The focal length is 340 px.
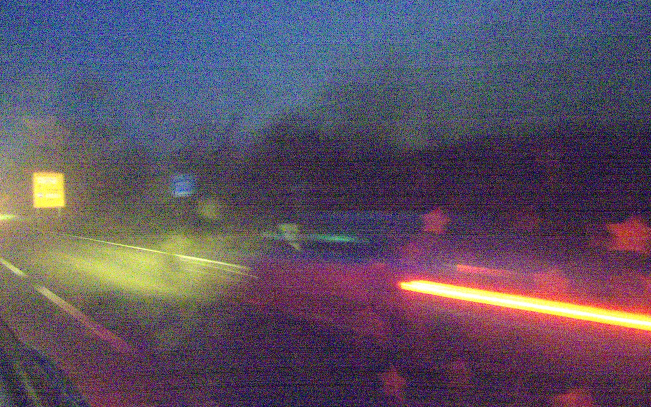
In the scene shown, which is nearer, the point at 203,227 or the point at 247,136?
the point at 203,227

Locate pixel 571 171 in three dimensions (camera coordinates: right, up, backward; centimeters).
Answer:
(661, 79, -890)

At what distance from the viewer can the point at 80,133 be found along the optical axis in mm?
49153

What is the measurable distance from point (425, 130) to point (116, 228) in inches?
836

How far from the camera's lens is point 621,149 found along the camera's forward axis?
26.5ft

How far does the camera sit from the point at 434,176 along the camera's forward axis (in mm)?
11490

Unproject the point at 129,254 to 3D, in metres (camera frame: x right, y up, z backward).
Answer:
(-6.13, -1.63, -10.84)

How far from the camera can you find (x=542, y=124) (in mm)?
9600

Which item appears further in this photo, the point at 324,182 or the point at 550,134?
the point at 324,182

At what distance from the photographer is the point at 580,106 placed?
8687 millimetres

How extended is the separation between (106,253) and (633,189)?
1505 cm

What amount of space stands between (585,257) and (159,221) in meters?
23.2

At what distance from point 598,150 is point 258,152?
1524 cm

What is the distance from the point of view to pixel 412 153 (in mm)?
13139

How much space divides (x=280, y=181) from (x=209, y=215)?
4.45 metres

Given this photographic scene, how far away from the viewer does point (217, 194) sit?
21.7 meters

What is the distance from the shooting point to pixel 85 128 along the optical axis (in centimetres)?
4666

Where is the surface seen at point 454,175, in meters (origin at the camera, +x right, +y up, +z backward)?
(4.49, 0.87, -11.35)

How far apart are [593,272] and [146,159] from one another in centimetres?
3461

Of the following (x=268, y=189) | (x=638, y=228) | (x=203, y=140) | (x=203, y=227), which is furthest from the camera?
(x=203, y=140)

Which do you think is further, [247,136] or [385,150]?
[247,136]

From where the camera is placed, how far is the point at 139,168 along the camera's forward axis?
34930 millimetres

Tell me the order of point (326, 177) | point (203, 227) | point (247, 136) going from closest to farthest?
point (326, 177), point (203, 227), point (247, 136)
